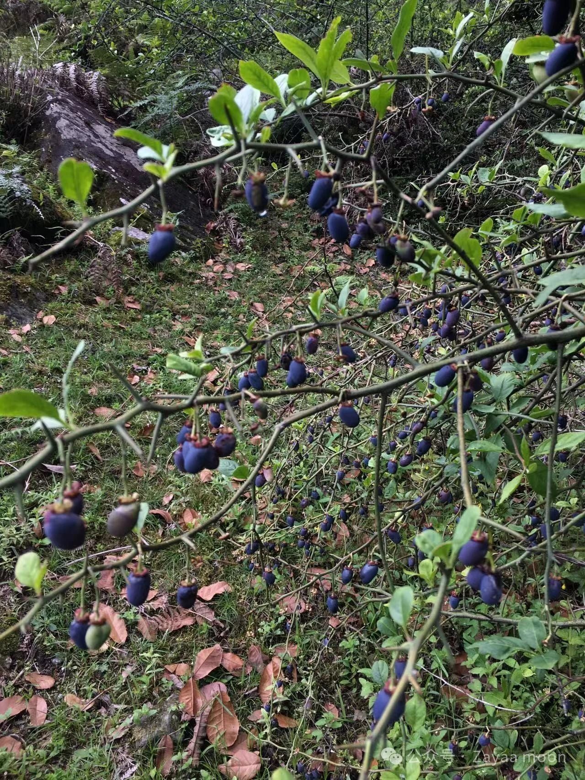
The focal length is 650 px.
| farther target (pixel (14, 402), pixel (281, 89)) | pixel (281, 89) |
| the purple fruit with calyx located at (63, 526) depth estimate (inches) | 13 |
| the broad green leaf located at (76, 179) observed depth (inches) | 13 |
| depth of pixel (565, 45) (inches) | 15 |
